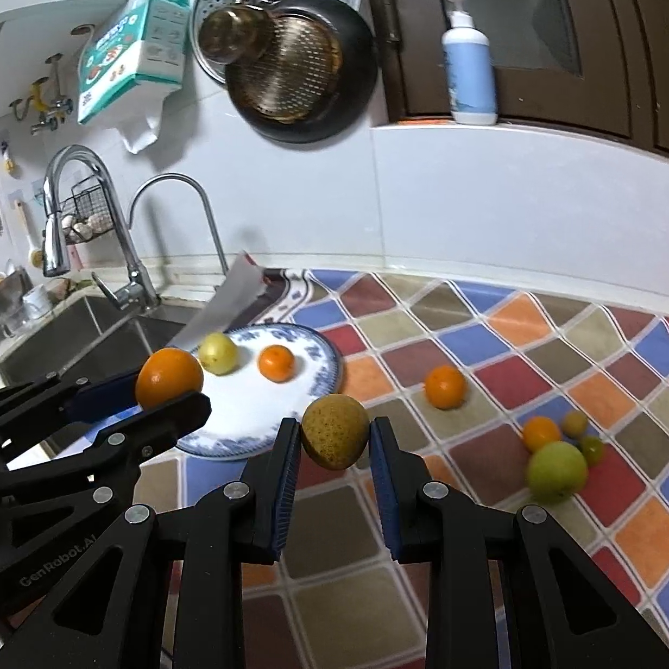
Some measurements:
1. need width of the tangerine
Options: 6.0 cm | 4.2 cm | 2.9 cm | 2.0 cm
4.2 cm
2. How far off is the brown speckled pear from whoever took this picture?
Options: 11.0 cm | 17.0 cm | 7.1 cm | 4.6 cm
11.0 cm
3. quick check: the steel sink or the tangerine closer to cam?
Options: the tangerine | the steel sink
the tangerine
4. Estimate the camera's range to the green apple.
Options: 10.2 cm | 59.8 cm | 18.4 cm | 33.2 cm
18.4 cm
